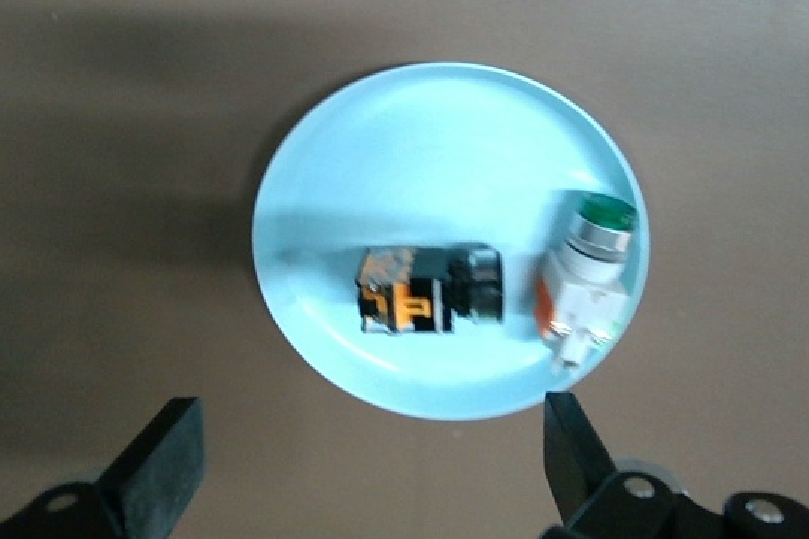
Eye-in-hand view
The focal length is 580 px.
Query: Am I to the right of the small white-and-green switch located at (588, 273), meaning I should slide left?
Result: No
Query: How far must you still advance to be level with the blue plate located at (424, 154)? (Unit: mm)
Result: 111 mm
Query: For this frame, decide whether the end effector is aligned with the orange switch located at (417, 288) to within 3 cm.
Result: Yes
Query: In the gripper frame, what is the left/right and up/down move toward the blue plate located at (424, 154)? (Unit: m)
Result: Right: 0.015 m, up: 0.069 m
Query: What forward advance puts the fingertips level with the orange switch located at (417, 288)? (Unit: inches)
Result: 3.7 in
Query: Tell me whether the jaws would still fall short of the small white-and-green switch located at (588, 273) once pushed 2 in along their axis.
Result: Yes
